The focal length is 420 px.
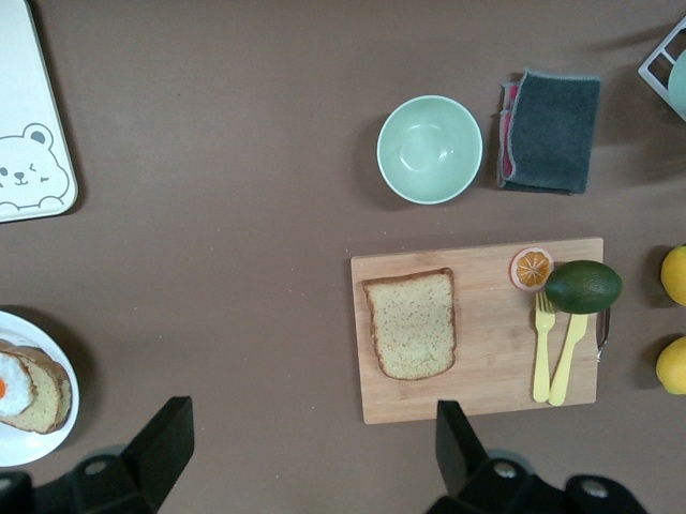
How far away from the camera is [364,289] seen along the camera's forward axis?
0.525 metres

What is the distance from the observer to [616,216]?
1.775 ft

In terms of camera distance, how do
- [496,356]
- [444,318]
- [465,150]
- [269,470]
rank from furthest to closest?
[269,470]
[496,356]
[444,318]
[465,150]

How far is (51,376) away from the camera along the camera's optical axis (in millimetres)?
523

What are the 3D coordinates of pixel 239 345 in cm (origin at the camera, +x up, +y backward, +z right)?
(-11.8, -56.7, -14.5)

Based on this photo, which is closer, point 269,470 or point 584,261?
point 584,261

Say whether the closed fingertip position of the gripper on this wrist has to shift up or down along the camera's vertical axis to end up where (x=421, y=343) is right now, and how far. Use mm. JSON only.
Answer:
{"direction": "down", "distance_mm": 50}

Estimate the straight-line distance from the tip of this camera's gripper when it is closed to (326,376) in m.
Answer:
0.428

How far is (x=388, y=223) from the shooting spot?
53.9 centimetres

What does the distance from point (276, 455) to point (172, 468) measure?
0.518 m

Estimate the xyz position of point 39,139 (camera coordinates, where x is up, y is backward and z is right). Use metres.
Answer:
(0.147, -0.506, -0.377)

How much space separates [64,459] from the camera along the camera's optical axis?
0.597 meters

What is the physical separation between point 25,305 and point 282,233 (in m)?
0.361

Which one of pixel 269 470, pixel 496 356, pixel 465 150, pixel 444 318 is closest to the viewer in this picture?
pixel 465 150

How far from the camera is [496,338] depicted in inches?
22.04

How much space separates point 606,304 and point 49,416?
713 millimetres

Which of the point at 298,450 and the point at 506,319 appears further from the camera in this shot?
the point at 298,450

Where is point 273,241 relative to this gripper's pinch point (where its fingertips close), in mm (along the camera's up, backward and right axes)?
(82, -377, -83)

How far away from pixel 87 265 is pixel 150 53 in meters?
0.281

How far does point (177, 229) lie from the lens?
53.5 cm

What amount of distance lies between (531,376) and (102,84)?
67.2cm

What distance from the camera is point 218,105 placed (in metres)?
0.506

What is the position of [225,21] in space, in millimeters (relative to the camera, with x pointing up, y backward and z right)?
(281, -488, -142)

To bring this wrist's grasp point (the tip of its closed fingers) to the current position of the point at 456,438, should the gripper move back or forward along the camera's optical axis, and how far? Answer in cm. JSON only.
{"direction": "back", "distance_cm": 4.4}

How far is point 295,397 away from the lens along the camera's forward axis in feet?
1.914

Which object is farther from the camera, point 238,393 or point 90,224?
point 238,393

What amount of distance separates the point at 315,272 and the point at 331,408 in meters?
0.199
